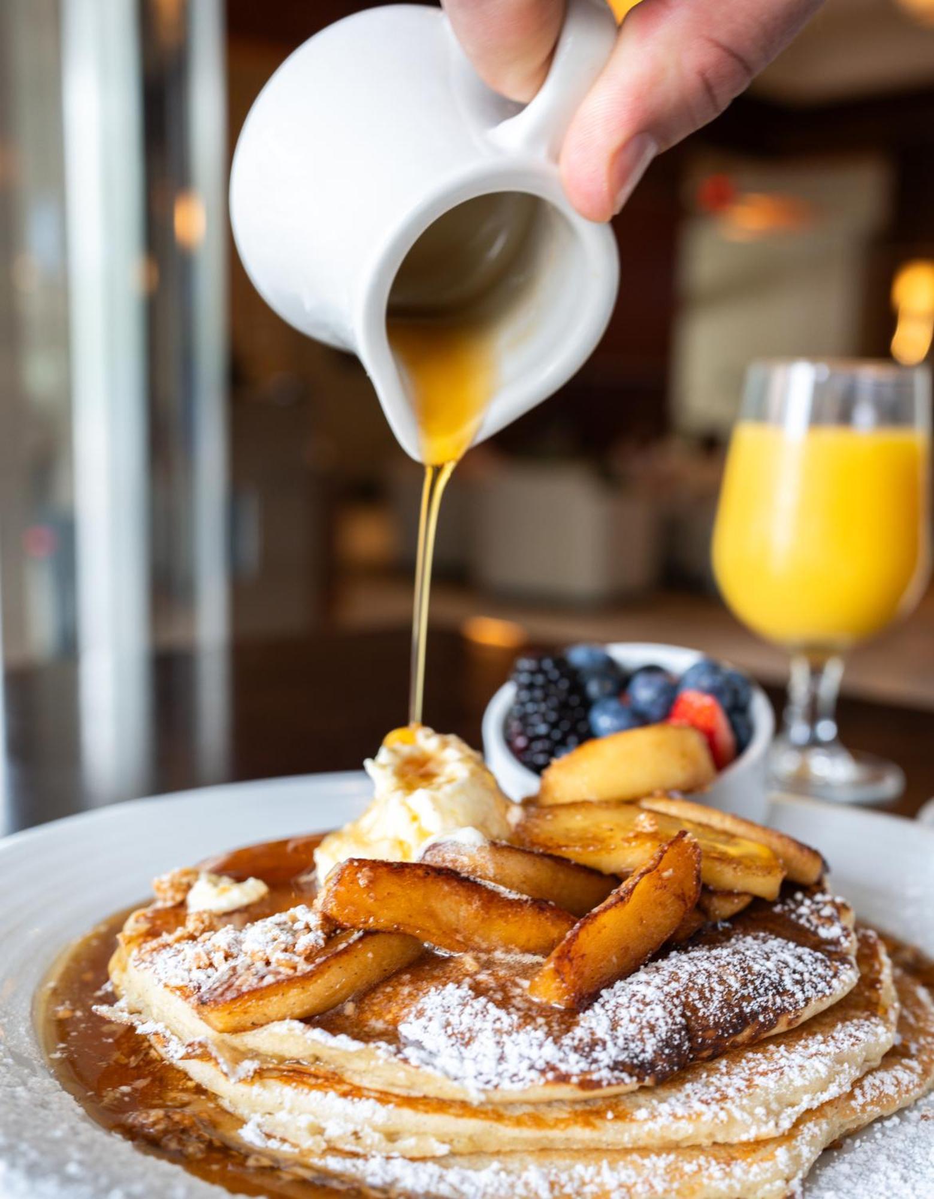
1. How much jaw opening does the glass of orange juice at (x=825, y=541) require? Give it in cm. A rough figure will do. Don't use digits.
Seven centimetres
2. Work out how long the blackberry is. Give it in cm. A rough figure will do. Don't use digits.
Three centimetres
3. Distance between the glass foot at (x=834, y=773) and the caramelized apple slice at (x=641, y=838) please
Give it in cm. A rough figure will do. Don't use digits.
Seventeen centimetres
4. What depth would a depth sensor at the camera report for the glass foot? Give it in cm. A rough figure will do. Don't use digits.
Fifty-three centimetres
